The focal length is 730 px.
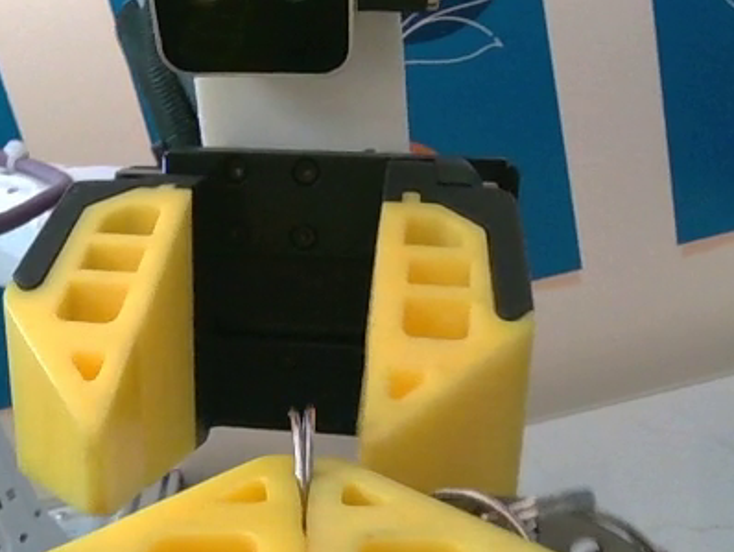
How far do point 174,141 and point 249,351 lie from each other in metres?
0.11

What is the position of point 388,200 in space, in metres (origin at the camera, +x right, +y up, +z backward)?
(0.004, 0.015, -0.145)

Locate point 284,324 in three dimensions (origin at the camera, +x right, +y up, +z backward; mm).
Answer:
(-19, -11, -170)

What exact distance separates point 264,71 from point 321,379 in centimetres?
7.2

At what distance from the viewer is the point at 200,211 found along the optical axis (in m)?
0.16

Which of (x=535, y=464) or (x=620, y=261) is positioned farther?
(x=620, y=261)

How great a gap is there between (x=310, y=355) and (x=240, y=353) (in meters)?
0.02

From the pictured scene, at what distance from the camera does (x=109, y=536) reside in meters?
0.07

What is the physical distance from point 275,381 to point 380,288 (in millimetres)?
61

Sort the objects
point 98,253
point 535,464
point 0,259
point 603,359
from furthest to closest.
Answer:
point 603,359
point 535,464
point 0,259
point 98,253

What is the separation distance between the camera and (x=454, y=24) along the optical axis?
0.71 m

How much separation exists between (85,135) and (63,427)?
2.172 ft

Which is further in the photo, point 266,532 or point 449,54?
point 449,54

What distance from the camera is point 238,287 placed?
0.548ft

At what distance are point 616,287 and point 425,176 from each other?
72.8 cm

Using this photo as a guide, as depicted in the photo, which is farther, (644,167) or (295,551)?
(644,167)

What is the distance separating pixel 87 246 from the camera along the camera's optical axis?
0.416 feet

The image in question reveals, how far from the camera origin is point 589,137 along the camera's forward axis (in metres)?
0.77

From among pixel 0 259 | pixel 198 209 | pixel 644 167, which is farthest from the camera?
pixel 644 167

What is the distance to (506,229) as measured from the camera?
138mm

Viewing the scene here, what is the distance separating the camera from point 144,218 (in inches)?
5.45

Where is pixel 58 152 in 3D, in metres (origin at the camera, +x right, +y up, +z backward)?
(-0.310, 0.124, -0.697)

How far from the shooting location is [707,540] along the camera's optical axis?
0.61 metres
